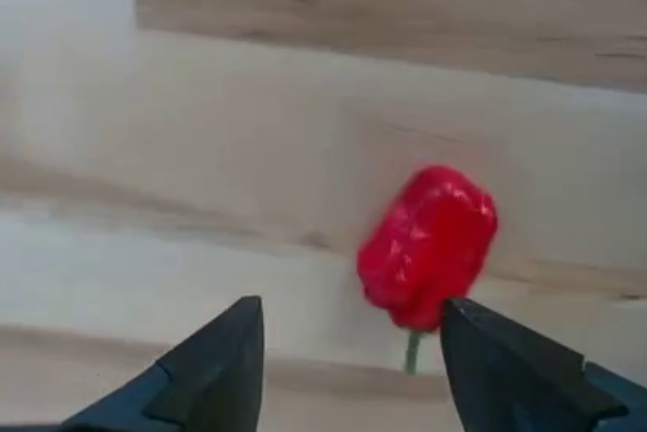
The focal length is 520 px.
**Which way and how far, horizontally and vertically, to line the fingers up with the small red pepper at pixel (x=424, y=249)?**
0.015 m to the right and 0.009 m up in the gripper's own frame.

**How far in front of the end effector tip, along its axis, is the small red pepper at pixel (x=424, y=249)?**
Around 0.016 m to go.

